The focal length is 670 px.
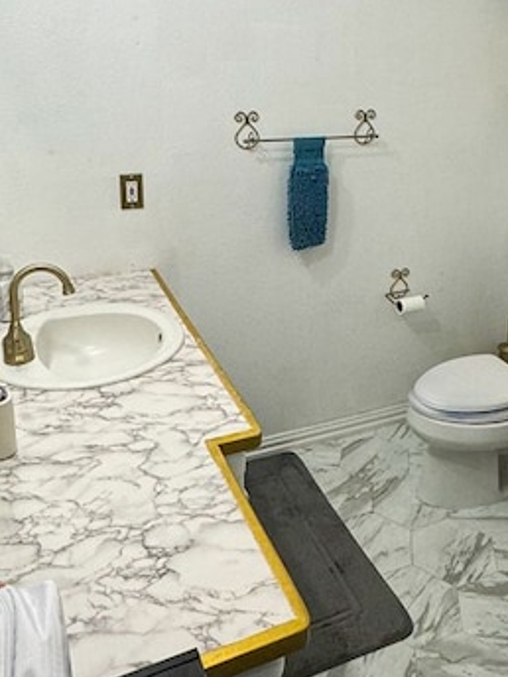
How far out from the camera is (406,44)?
2.21 metres

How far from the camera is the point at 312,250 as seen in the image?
7.99ft

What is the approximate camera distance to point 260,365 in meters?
2.56

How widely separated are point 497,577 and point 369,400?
85cm

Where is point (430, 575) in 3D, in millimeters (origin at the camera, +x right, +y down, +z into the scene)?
(556, 692, 2168)

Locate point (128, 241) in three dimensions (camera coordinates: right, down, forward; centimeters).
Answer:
(-39, -34, 219)

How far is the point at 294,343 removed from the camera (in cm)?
257

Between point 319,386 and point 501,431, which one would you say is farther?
point 319,386

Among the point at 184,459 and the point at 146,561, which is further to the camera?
the point at 184,459

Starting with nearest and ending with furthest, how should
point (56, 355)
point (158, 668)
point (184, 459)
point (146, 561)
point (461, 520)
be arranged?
point (158, 668)
point (146, 561)
point (184, 459)
point (56, 355)
point (461, 520)

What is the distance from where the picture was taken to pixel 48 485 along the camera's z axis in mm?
1317

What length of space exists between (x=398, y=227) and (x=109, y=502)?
5.40 ft

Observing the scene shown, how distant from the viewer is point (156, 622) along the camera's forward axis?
104cm

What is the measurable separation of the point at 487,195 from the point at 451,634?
5.08 ft

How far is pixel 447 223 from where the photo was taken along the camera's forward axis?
2.57 metres

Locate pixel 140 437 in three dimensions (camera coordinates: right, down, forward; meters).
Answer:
(-0.21, 0.18, 1.43)

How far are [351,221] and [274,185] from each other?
13.6 inches

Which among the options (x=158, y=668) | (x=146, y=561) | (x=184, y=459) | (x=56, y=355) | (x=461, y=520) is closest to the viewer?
(x=158, y=668)

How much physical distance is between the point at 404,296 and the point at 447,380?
44 cm

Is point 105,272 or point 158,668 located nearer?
point 158,668

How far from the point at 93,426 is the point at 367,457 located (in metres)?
1.45

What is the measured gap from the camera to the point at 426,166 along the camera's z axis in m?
2.44

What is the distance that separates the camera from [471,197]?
2.55 metres
